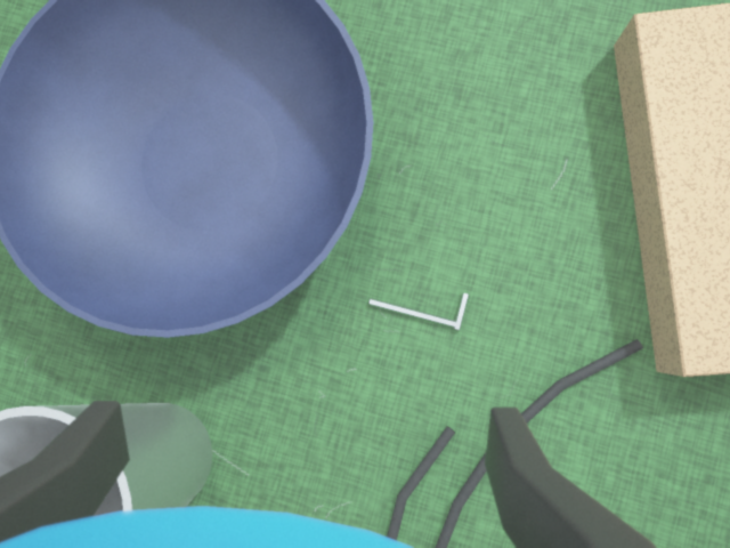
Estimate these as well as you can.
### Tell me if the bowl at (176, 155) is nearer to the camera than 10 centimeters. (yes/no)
No.

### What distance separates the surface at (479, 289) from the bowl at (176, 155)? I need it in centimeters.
Just about 17.6 centimeters.

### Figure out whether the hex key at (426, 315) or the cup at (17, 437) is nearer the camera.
That's the cup.

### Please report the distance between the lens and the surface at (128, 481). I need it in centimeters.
It's about 18.4 centimeters away.

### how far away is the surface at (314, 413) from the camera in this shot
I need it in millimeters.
273 millimeters or so.

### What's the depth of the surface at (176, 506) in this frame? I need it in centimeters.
Looks like 22.7 centimeters.

